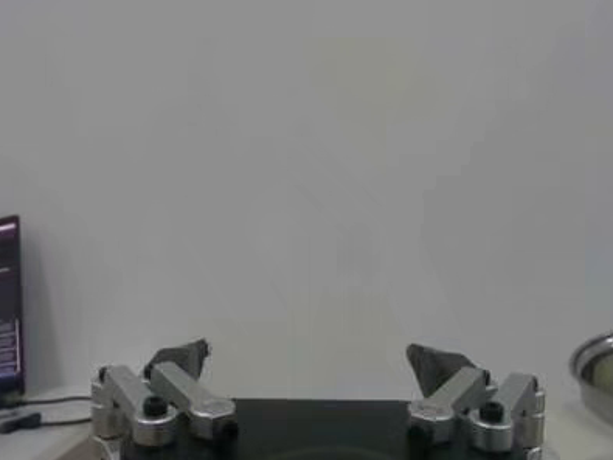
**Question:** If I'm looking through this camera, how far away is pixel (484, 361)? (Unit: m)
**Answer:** 0.644

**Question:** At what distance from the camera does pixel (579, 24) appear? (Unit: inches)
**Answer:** 24.7

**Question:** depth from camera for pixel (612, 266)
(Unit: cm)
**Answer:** 61.7

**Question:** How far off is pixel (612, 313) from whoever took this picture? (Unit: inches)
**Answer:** 24.3

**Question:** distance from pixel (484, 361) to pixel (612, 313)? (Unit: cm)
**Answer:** 15.8

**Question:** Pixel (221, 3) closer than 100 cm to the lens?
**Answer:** yes

